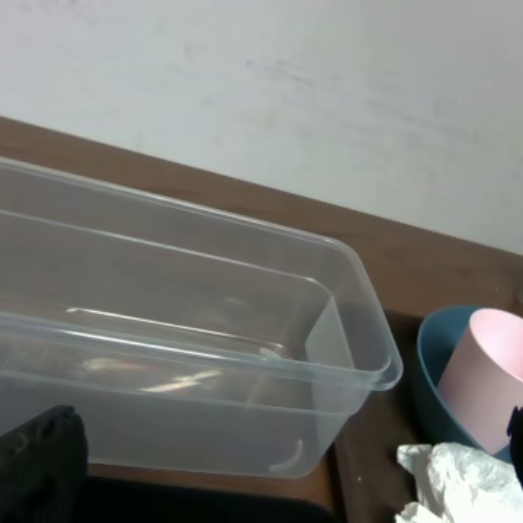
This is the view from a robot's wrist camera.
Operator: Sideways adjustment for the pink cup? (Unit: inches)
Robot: right 4.8
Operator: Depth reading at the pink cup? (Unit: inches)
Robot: 11.0
